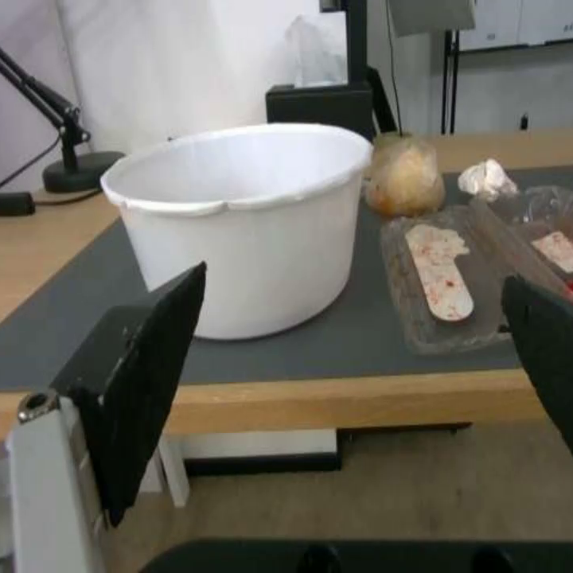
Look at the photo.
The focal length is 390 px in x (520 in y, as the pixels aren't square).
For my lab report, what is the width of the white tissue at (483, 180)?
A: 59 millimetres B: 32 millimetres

A: 59 millimetres

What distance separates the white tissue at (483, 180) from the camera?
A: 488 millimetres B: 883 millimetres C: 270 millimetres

A: 488 millimetres

